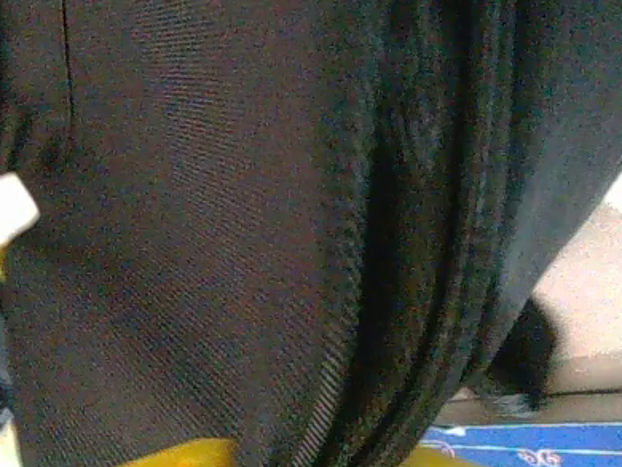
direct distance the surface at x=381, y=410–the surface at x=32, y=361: 16.6cm
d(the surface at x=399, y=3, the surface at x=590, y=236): 9.2cm
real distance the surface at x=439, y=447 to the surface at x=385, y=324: 14.4cm
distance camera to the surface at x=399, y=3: 7.4cm
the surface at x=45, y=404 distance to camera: 19.5cm
